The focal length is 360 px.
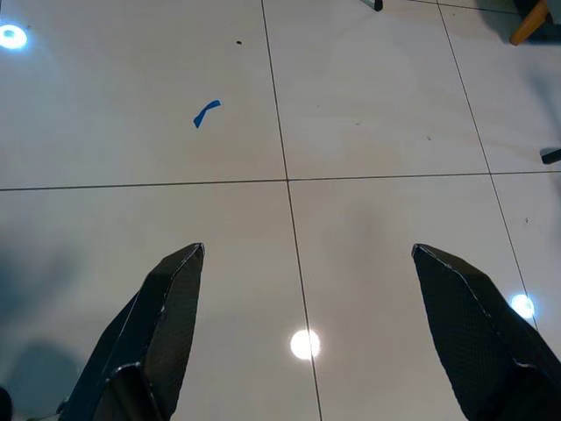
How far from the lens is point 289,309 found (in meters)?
0.679

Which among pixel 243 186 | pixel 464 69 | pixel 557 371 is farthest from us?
pixel 464 69

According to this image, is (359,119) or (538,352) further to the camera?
(359,119)

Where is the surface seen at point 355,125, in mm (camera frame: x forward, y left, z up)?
(844, -179, 192)

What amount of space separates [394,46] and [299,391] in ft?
2.829

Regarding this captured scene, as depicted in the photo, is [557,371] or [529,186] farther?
[529,186]

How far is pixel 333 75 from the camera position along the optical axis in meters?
0.857

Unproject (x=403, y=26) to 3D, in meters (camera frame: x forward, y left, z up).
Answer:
(0.963, -0.339, 0.494)

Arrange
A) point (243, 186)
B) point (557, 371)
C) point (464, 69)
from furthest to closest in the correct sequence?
point (464, 69)
point (243, 186)
point (557, 371)

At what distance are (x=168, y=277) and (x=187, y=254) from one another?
14mm

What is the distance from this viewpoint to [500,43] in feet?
3.573

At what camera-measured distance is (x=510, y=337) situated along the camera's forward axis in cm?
7.0

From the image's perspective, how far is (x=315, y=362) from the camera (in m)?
0.661

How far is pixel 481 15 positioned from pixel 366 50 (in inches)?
19.14

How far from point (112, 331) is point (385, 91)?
927mm

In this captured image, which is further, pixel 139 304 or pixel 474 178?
pixel 474 178

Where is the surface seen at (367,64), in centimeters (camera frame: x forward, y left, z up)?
(89.3, -22.2, 36.0)

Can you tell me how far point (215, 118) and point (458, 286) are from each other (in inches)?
28.49

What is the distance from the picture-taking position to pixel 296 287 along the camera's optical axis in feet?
2.293

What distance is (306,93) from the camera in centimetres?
82.6

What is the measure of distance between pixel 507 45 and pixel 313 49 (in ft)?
2.258

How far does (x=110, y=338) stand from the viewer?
0.071 meters

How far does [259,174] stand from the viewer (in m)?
0.748
